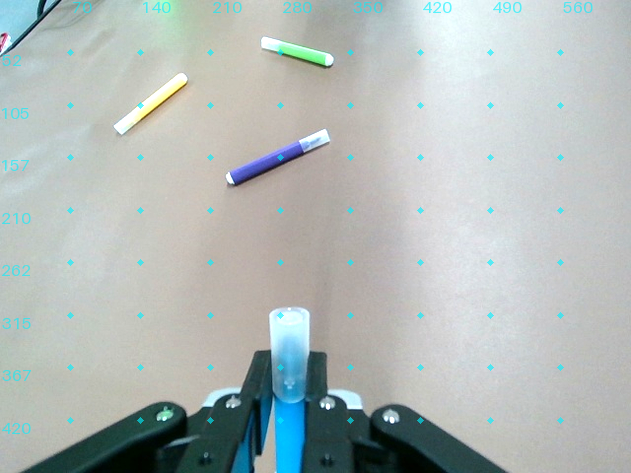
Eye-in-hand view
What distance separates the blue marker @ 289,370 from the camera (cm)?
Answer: 14.4
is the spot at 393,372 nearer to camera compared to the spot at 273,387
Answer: No.
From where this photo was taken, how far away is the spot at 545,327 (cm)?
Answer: 30.8
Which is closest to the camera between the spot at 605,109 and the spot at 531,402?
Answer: spot at 531,402
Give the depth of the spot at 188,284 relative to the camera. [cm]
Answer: 40.3
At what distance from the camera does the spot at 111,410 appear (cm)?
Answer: 35.2
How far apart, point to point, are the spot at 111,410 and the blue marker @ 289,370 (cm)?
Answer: 29.7
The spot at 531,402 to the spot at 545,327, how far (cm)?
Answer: 6.1
